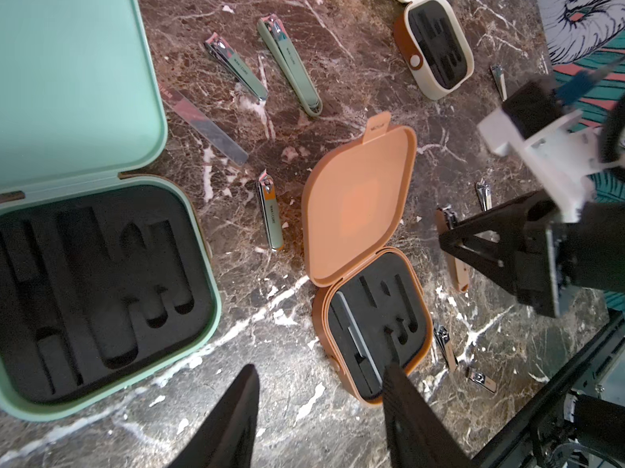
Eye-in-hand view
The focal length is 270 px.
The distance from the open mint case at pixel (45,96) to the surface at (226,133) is 0.100m.
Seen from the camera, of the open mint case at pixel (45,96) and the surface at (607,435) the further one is the surface at (607,435).
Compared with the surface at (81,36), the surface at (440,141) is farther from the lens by 0.205m.
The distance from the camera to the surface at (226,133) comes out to 0.209m.
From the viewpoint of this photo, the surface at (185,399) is 0.183m away.
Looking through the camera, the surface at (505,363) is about 0.348m away.
